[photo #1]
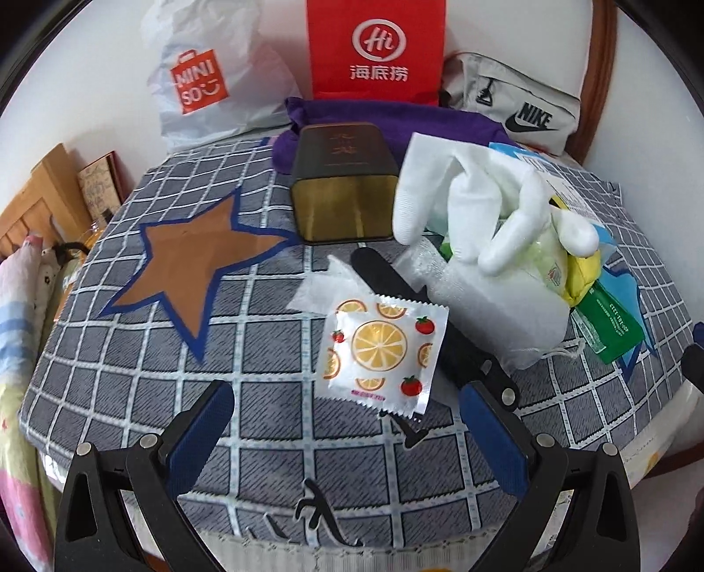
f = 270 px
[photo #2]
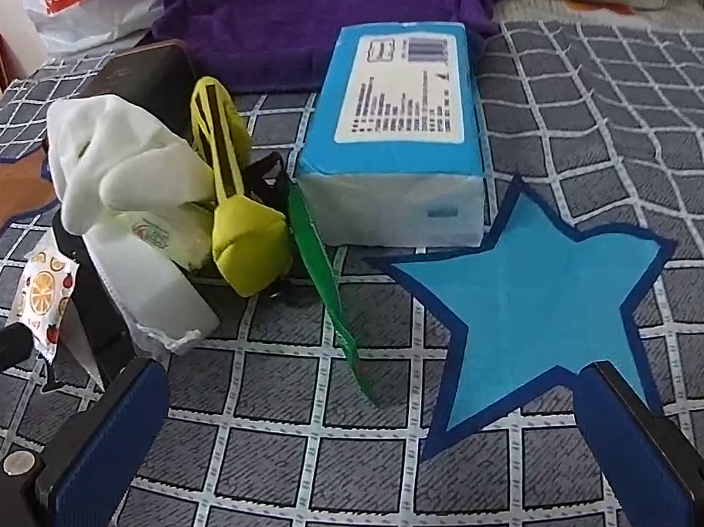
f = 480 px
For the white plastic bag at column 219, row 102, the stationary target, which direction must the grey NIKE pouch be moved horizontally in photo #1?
left
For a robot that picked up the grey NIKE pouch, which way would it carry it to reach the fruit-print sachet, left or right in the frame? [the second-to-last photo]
left
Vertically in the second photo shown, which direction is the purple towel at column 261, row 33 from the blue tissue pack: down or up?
up
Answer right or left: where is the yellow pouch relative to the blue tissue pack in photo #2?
left
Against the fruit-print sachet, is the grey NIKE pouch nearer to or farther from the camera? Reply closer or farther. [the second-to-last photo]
farther
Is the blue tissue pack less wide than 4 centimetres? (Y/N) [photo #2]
N
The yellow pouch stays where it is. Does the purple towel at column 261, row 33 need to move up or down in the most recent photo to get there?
down
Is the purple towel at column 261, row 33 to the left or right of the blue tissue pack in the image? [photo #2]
left
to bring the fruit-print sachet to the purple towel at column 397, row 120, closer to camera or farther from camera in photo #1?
farther
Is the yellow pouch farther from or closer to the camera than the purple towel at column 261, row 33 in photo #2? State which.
closer
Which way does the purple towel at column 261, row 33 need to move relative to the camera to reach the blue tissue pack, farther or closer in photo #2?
closer
